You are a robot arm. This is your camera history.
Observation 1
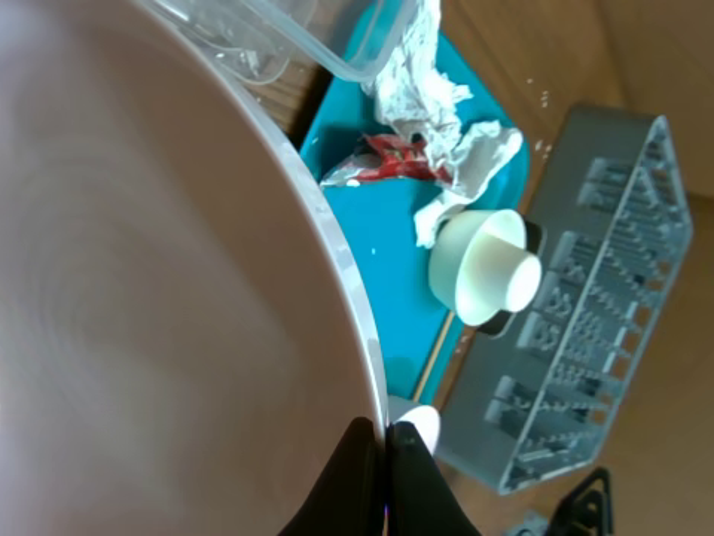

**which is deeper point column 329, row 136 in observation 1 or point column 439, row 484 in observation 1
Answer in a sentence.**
Point column 329, row 136 in observation 1 is further.

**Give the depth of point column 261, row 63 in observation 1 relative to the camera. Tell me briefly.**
Approximately 290 mm.

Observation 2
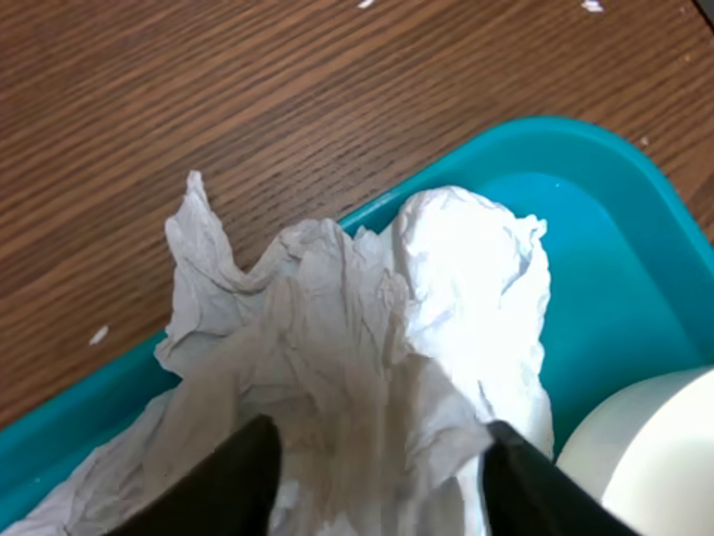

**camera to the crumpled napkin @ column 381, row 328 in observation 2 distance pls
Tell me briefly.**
Maybe 115 mm.

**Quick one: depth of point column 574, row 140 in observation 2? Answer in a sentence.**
That's 154 mm.

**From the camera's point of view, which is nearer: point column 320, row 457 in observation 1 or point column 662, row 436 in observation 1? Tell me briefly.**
Going with point column 320, row 457 in observation 1.

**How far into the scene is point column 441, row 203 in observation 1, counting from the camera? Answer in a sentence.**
I'd estimate 407 mm.

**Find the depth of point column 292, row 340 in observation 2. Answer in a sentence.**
It's roughly 121 mm from the lens.

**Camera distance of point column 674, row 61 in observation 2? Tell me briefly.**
Looks like 181 mm.

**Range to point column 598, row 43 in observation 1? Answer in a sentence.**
I'd estimate 596 mm.

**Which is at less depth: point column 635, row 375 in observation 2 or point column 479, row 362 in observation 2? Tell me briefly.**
Should be point column 479, row 362 in observation 2.

